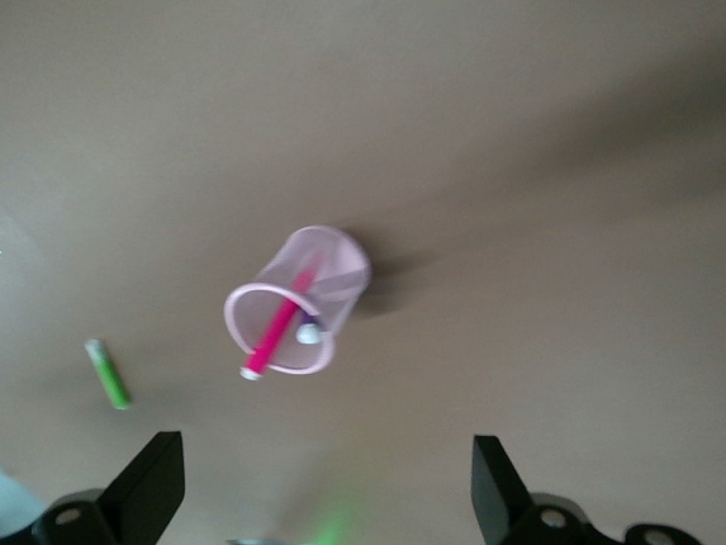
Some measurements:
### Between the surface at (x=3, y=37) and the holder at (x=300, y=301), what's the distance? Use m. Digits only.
0.37

